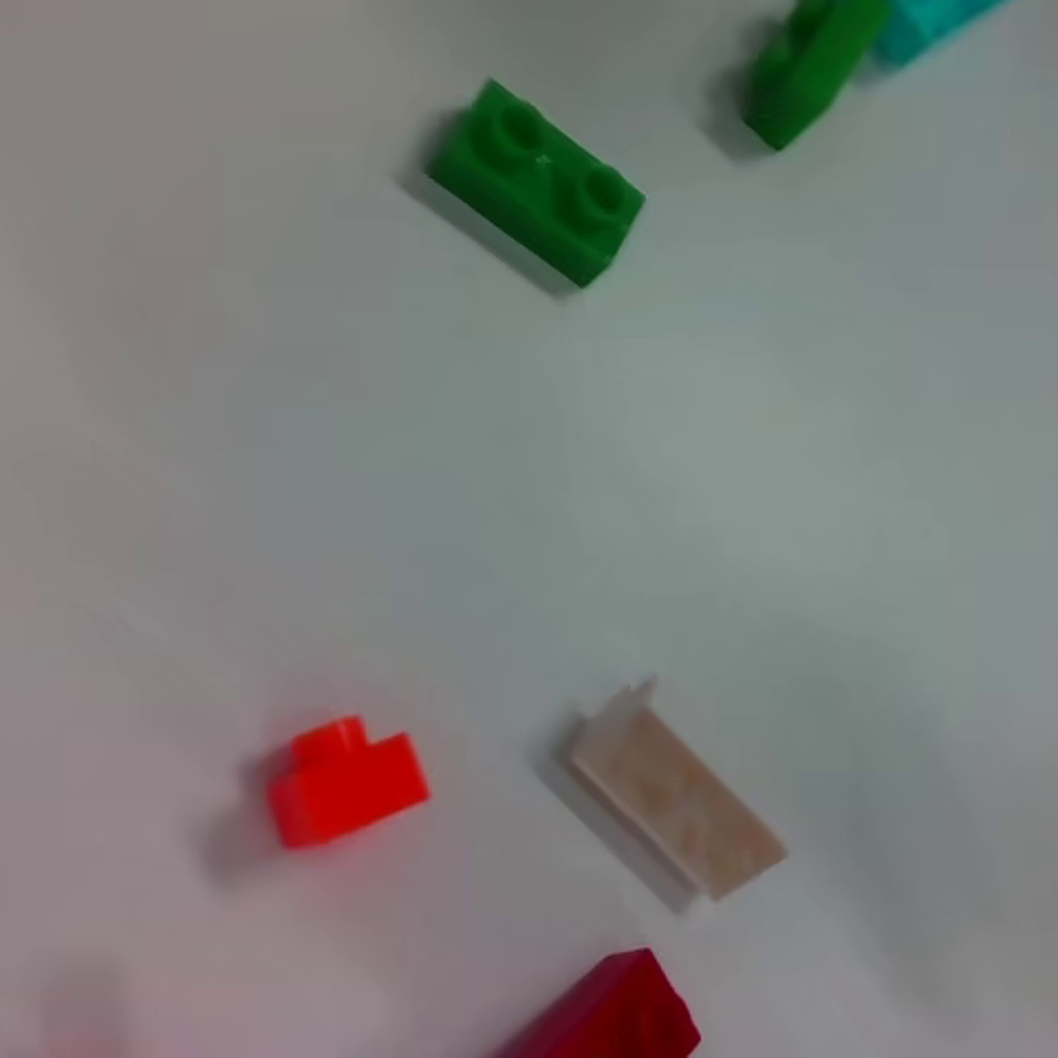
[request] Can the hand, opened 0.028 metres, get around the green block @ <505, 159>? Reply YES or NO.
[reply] YES.
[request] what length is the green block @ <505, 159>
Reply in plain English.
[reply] Along its longest axis, the green block @ <505, 159> measures 0.03 metres.
